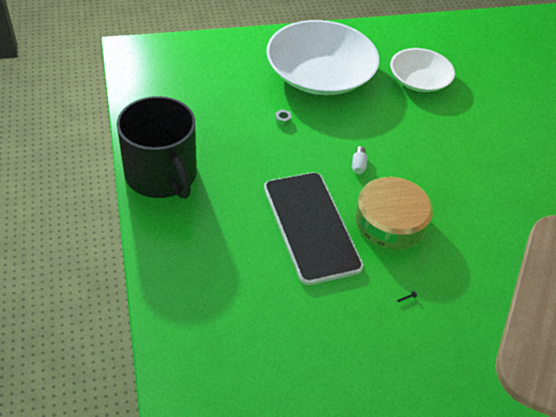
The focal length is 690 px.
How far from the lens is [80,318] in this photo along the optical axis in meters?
1.400

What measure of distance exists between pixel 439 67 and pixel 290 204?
1.124ft

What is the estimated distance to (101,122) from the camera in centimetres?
176.6

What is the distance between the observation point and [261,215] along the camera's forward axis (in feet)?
2.613

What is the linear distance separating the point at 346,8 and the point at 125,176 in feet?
5.039

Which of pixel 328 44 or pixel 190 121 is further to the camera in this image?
pixel 328 44

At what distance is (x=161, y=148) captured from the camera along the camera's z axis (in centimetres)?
74.3

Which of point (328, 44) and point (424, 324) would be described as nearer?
point (424, 324)

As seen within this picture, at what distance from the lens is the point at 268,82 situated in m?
0.948

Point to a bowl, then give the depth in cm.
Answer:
[322, 56], 98.7 cm

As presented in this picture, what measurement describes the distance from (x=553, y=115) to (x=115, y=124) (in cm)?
58.9

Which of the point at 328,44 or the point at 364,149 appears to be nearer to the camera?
the point at 364,149

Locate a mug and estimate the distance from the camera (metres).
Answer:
[158,131], 0.836 metres

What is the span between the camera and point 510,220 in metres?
0.818

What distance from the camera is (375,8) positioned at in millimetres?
2180

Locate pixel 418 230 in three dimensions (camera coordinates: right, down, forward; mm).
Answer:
(154, 24, 757)

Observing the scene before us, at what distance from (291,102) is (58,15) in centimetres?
137.3

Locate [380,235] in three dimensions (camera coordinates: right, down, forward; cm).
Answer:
(11.3, 3.0, 76.3)

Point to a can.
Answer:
(393, 213)

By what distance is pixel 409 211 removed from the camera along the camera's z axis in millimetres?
770

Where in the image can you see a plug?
(360, 161)
